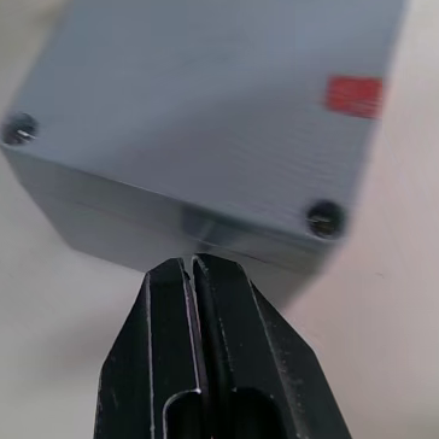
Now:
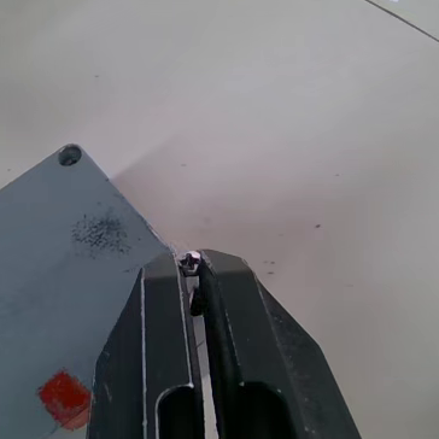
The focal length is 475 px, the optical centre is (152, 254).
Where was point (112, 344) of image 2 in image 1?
on the gripper
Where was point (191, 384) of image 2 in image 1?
on the gripper
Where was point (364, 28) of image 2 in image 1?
out of view
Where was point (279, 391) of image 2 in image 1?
on the gripper
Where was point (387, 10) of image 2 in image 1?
out of view
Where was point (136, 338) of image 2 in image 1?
on the gripper
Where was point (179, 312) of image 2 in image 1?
on the gripper
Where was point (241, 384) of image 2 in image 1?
on the gripper
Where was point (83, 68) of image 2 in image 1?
out of view
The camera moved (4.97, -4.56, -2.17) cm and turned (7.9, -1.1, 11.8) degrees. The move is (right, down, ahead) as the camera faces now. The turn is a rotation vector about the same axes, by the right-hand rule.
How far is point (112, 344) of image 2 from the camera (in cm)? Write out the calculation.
Match in image 1: it moves with the camera, so can't triangulate
Estimated depth ≈ 7.2 cm
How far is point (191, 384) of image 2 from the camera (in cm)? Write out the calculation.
Match in image 1: it moves with the camera, so can't triangulate
Estimated depth ≈ 6.4 cm
